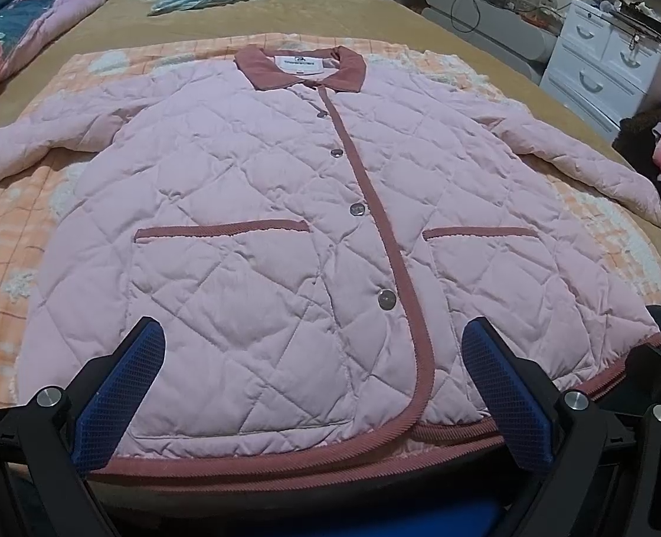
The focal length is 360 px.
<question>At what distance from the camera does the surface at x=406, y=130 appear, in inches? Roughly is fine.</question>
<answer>Around 18 inches</answer>
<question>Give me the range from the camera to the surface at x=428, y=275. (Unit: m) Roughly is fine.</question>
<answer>Around 0.28 meters</answer>
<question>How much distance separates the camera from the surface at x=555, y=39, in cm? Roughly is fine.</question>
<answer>Around 122 centimeters</answer>
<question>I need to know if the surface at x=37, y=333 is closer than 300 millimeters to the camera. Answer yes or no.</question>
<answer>Yes</answer>
